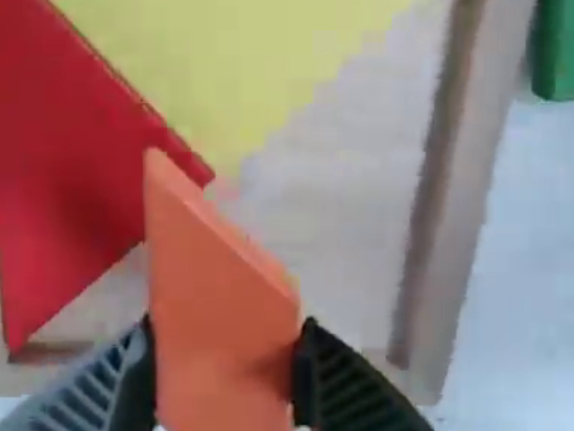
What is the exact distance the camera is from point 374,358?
0.582ft

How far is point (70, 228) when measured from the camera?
0.150 m

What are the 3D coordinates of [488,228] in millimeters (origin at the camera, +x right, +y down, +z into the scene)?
(46, 3, 168)

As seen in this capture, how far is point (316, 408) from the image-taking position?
4.23 inches

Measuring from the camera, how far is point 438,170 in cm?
15.6

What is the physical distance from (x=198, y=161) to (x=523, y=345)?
98mm

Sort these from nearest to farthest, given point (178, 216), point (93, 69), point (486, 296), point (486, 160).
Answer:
1. point (178, 216)
2. point (93, 69)
3. point (486, 160)
4. point (486, 296)

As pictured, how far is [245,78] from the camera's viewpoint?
0.138 metres

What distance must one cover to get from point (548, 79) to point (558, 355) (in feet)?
0.248

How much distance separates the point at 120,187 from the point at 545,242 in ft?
0.327

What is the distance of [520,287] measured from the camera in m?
0.176

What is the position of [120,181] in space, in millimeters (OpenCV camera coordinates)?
(-35, -7, 145)

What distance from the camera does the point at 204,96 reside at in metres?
0.139

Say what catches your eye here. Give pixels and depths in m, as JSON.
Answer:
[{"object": "yellow triangle", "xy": [231, 12], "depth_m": 0.133}, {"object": "orange parallelogram", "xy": [216, 287], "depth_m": 0.118}, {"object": "red triangle", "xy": [50, 179], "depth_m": 0.144}]

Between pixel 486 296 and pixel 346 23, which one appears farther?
pixel 486 296

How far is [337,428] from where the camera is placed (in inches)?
4.01

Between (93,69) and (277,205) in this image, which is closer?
(93,69)

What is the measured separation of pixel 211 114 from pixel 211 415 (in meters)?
0.059
